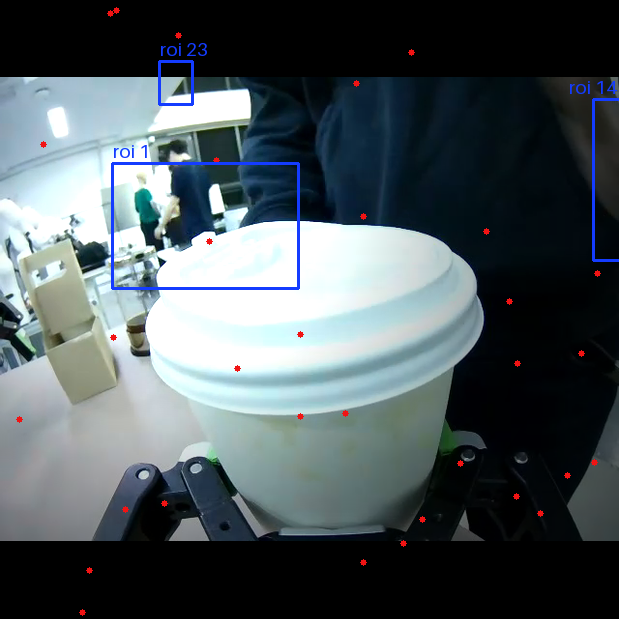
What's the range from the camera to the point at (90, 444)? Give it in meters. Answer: About 0.335m.
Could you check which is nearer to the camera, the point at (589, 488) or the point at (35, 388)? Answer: The point at (35, 388).
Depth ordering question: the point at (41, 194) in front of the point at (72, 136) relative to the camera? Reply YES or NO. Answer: NO.
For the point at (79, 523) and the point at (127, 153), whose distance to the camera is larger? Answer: The point at (127, 153).
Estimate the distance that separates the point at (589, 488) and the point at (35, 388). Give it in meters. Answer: About 1.691m.
